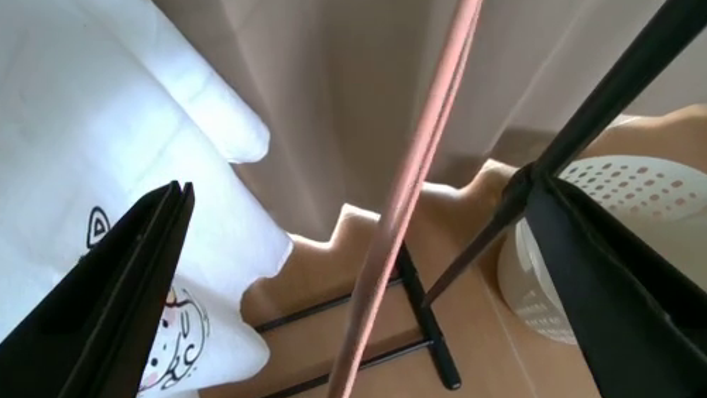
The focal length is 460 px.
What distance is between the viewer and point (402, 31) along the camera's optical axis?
21.00 inches

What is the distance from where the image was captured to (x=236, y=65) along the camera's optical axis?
44.5 centimetres

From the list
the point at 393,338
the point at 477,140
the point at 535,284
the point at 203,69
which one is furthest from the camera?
the point at 393,338

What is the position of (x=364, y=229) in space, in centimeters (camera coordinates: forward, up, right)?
(123.0, -8.0, 2.9)

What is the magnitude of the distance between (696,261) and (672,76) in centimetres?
42.1

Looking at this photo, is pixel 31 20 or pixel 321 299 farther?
pixel 321 299

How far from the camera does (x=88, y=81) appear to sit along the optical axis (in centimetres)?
28.4

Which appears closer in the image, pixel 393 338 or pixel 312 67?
pixel 312 67

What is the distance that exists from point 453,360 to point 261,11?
93.2 cm

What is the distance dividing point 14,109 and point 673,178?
1088 millimetres

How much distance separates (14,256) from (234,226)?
0.335 metres

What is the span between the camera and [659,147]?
1.313 metres

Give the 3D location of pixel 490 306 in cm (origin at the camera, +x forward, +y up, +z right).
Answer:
(115.3, -26.6, 33.6)

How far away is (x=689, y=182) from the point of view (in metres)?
0.939

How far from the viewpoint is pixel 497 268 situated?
1172 millimetres

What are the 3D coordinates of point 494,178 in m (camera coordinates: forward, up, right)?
(1.283, 0.056, 0.381)

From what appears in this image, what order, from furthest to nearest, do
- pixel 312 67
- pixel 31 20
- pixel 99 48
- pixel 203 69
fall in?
pixel 312 67, pixel 203 69, pixel 99 48, pixel 31 20

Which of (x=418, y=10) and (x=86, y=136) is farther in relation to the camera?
(x=418, y=10)

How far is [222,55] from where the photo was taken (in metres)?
0.426

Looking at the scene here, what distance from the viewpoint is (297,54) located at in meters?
0.531

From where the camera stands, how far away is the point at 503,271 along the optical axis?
3.579ft

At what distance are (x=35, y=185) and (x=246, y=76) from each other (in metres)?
0.246

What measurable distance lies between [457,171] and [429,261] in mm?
240
